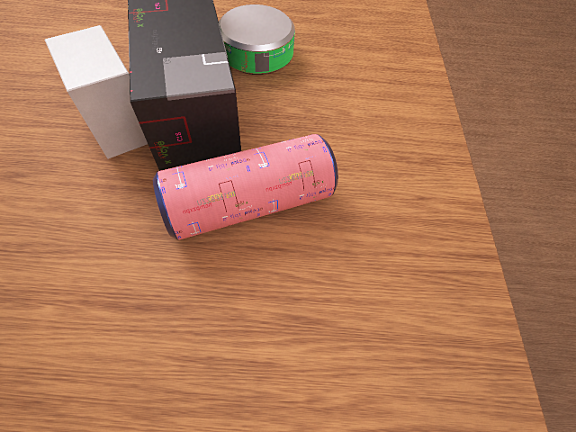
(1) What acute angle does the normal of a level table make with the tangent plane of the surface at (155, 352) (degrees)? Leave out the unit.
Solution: 90
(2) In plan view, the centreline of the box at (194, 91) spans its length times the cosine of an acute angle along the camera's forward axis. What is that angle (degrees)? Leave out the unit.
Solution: 19
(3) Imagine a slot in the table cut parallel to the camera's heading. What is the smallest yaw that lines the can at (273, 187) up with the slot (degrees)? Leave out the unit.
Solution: 65
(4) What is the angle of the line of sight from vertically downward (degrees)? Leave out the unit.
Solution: 31
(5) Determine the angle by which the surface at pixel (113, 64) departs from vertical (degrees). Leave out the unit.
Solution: 90
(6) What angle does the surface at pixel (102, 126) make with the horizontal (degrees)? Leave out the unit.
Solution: 90
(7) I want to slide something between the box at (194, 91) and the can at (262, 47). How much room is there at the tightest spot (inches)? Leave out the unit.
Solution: 0.2
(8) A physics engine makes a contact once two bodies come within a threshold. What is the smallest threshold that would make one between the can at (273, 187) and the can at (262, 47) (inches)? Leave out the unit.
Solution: 5.1
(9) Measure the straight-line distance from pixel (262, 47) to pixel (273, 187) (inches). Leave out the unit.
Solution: 7.3
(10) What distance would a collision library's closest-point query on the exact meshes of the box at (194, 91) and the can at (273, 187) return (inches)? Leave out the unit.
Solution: 0.7
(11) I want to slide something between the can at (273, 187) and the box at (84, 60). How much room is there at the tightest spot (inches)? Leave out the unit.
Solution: 2.6
